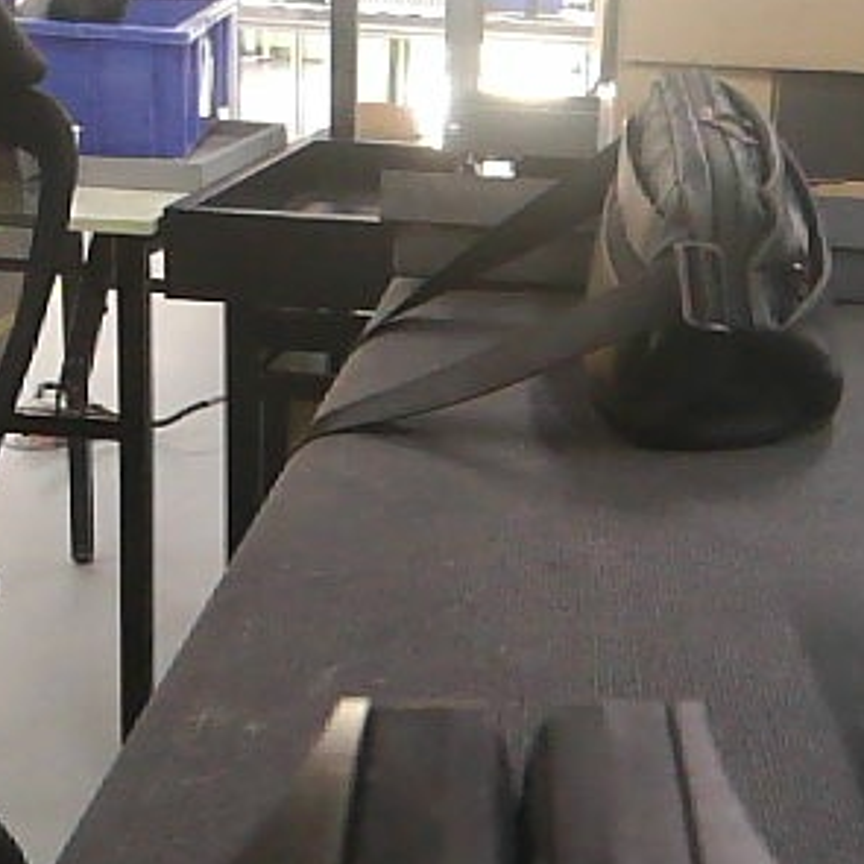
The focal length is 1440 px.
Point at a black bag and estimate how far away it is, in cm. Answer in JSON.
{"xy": [695, 329], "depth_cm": 70.0}
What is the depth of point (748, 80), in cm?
99.6
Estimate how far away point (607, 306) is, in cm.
70.9
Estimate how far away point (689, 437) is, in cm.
72.3
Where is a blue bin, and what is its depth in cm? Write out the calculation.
Pixel: (144, 83)
Edges: (127, 16), (127, 153)
Size in pixels = 153 − 16 = 137 px
Actual size ≈ 15.5 cm
Depth = focal length × actual size / size in pixels = 1440 × 15.5 / 137 = 162.9 cm
